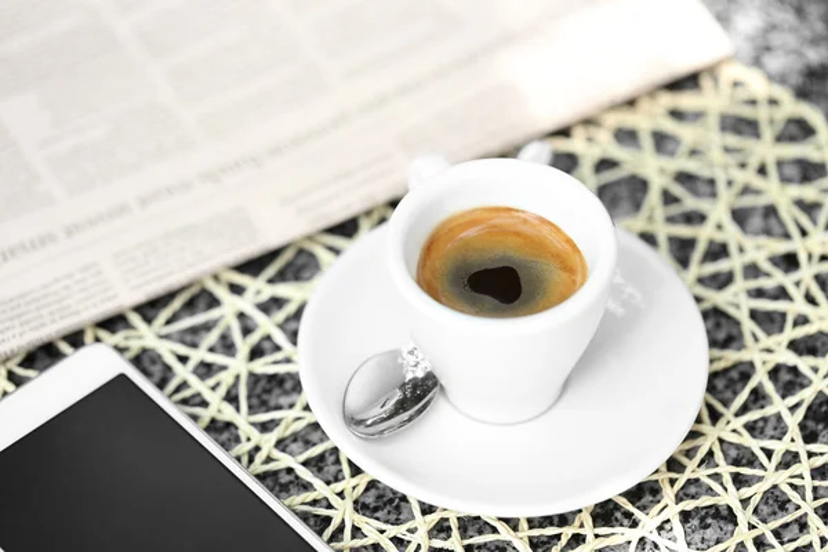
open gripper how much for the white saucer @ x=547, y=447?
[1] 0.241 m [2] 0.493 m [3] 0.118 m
3
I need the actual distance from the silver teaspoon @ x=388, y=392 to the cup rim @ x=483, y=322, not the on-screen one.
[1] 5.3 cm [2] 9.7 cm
1
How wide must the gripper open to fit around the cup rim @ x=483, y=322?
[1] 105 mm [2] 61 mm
2
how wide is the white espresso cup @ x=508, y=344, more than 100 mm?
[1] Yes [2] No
2
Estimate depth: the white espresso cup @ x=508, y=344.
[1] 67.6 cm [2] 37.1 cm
2
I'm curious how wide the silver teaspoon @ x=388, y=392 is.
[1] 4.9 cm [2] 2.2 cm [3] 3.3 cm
2
